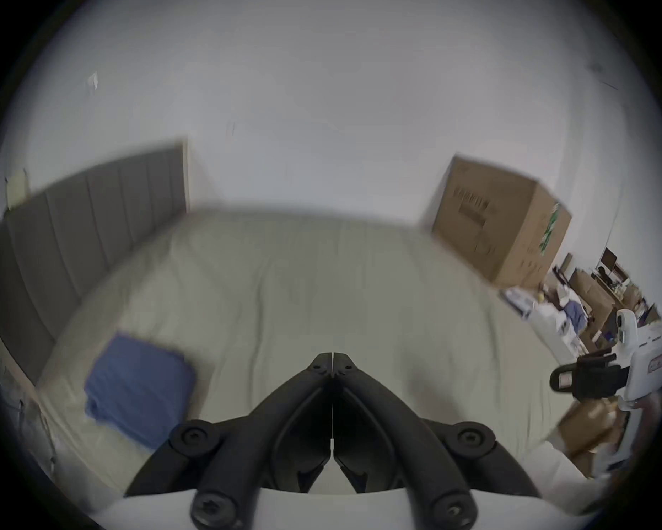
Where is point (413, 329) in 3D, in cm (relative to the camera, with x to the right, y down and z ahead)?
(20.4, 15.8, 45.4)

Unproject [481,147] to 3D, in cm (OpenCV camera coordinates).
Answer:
(96.9, -76.8, 92.0)

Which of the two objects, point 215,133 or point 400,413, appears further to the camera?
point 215,133

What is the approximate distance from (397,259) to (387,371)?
19.50 inches

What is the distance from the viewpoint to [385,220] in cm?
117.1

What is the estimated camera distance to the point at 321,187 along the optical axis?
3.363 ft

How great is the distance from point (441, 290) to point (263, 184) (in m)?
0.966

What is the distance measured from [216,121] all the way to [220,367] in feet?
3.574

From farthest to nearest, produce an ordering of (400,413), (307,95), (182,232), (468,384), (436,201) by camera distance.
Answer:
(436,201), (307,95), (182,232), (468,384), (400,413)

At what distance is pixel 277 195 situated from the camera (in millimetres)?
1022

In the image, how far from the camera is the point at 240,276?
1.676 feet

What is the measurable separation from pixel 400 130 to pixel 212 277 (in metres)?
1.087

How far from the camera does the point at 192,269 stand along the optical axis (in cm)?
49.0

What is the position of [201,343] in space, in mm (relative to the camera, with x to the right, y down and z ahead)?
(-252, 151, 321)

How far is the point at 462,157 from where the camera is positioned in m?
0.965

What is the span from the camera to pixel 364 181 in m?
1.029

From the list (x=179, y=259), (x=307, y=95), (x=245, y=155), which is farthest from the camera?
(x=245, y=155)

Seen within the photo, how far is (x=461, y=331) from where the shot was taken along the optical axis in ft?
1.525

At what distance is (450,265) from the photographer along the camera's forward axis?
32.15 inches

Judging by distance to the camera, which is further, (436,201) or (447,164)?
(436,201)

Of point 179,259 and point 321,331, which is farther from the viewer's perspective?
point 179,259

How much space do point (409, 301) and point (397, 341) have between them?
166mm

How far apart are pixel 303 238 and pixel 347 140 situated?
57.9 centimetres
